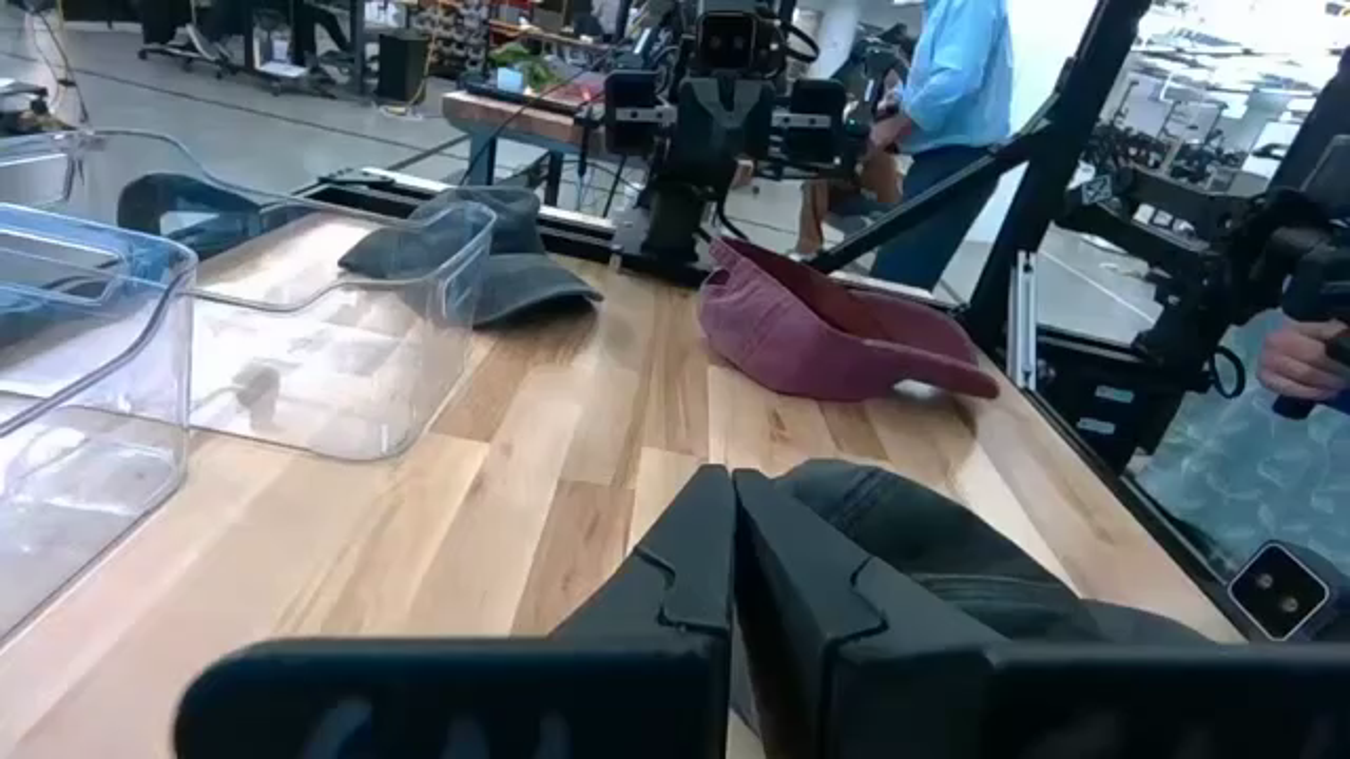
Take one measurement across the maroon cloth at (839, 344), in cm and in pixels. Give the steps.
Real size ≈ 25.7 cm
Edge pixels: (700, 294), (988, 398)
Apparent size = √((988 - 700)² + (398 - 294)²) = 306 px
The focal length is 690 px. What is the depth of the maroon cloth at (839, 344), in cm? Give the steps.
Distance from the camera = focal length · real size / apparent size = 690 · 25.7 / 306 = 58.0 cm
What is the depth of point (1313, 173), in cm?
72.5
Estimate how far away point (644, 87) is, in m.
0.534
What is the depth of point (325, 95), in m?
4.357
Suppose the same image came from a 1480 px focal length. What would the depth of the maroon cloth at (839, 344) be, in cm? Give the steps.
Distance from the camera = focal length · real size / apparent size = 1480 · 25.7 / 306 = 124.3 cm
